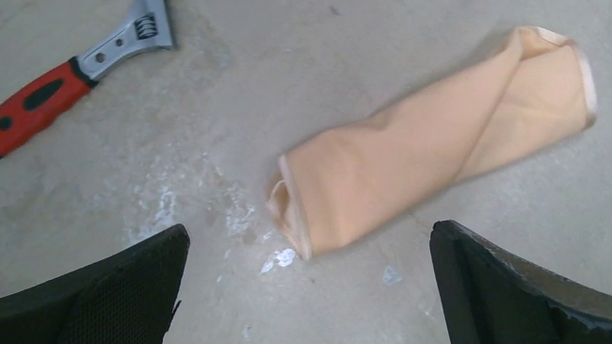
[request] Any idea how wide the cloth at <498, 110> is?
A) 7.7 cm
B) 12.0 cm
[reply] A)
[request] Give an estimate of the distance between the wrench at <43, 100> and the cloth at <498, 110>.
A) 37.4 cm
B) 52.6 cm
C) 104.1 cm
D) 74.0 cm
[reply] A)
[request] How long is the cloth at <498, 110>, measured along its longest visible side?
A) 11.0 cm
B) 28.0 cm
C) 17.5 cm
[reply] B)
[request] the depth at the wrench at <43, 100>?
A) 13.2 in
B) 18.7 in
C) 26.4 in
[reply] A)
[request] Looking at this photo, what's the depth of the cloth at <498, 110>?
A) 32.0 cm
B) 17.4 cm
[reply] A)
